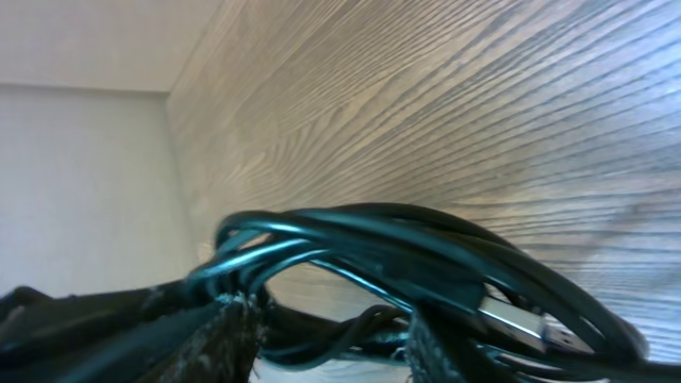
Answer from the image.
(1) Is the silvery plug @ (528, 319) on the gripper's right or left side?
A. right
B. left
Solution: A.
